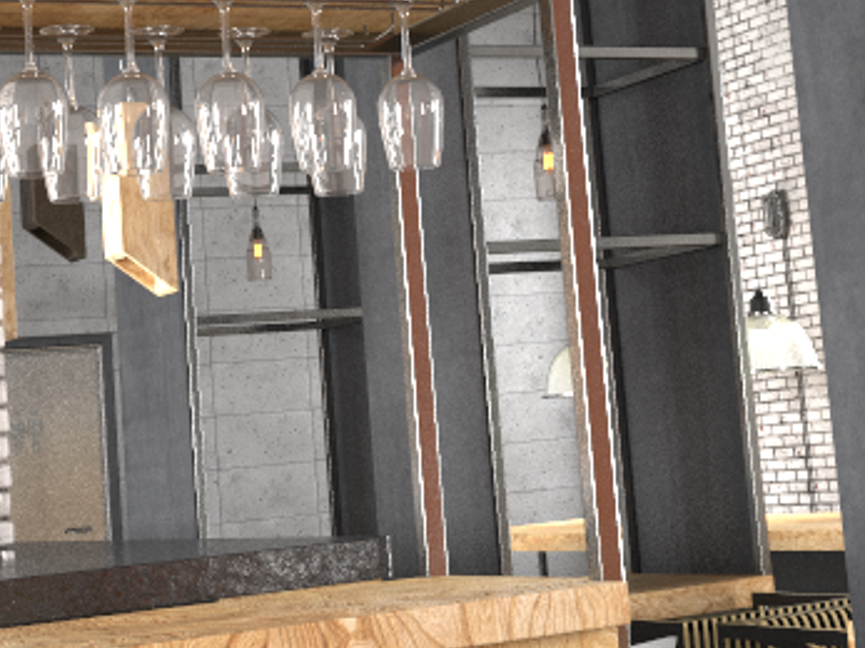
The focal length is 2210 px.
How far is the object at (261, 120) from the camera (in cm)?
357.3
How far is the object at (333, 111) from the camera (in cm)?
364.8
